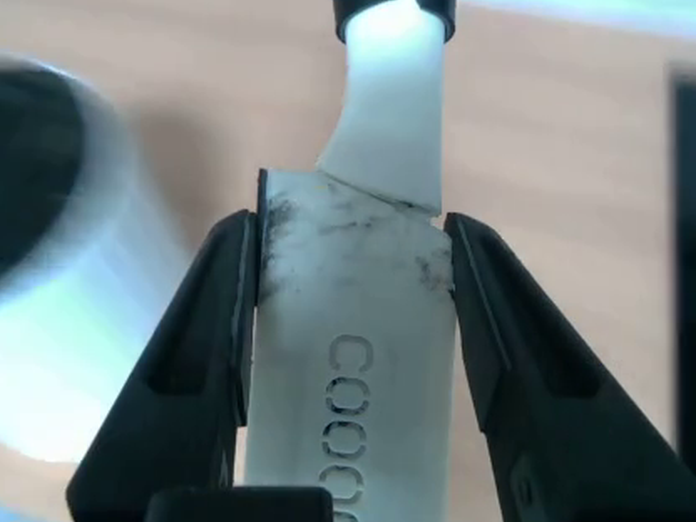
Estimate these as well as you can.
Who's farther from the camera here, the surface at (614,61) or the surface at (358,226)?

surface at (614,61)

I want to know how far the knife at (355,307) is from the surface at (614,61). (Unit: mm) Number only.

575

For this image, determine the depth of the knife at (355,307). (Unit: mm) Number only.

125

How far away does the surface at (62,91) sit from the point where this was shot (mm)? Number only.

271

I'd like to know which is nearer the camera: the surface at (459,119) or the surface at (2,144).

surface at (2,144)

